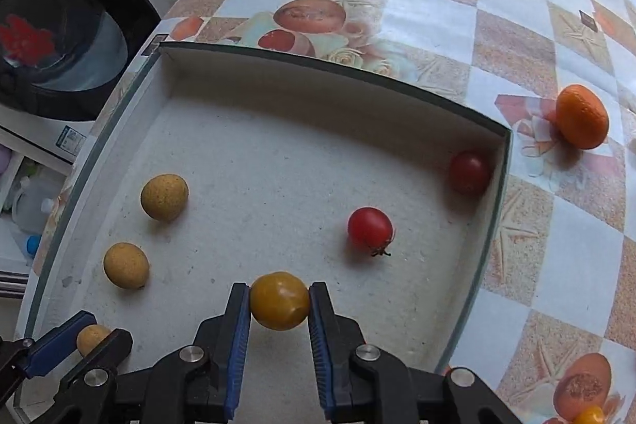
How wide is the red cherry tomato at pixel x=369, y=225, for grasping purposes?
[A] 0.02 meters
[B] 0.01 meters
A

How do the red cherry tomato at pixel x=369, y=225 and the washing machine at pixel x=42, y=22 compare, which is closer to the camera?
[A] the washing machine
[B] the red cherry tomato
B

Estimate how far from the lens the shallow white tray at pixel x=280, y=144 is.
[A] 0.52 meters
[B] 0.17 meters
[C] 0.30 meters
B

